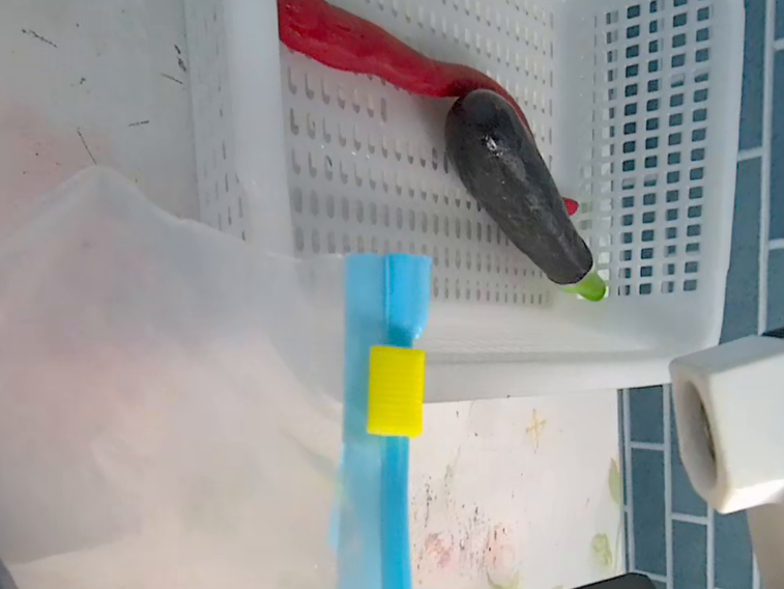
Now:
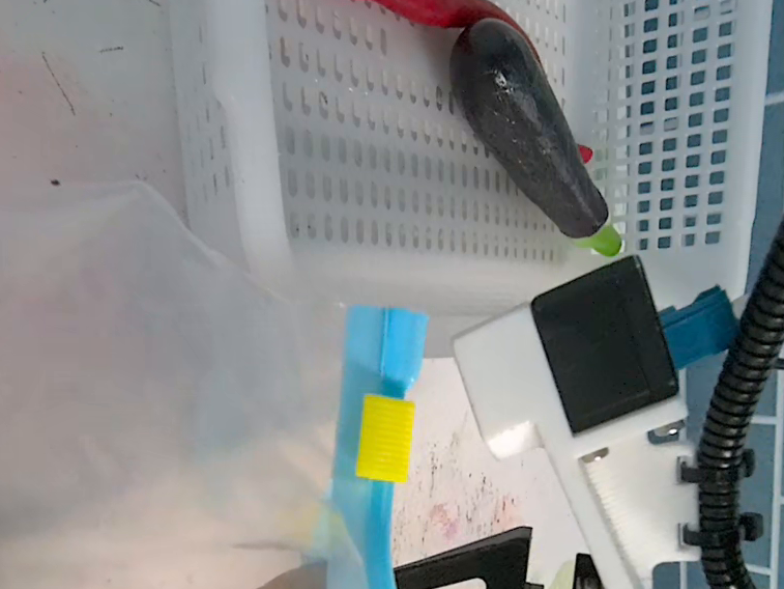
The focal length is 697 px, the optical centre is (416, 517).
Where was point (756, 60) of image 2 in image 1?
[729, 121]
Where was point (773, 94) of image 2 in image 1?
[745, 151]
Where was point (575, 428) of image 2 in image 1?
moved
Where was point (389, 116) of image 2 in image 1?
[389, 176]
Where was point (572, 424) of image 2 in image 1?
moved
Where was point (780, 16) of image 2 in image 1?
[751, 80]
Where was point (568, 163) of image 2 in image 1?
[554, 216]
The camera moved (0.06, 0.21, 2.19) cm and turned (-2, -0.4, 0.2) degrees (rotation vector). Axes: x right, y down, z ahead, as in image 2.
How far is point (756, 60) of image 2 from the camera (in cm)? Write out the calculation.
Same point in image 1: (729, 121)
Lens distortion: small, but non-square pixels can throw off triangulation
Depth by eye ~ 39.4 cm
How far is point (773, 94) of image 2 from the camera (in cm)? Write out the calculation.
Same point in image 1: (745, 151)
Lens distortion: small, but non-square pixels can throw off triangulation
Depth by eye ~ 49.7 cm
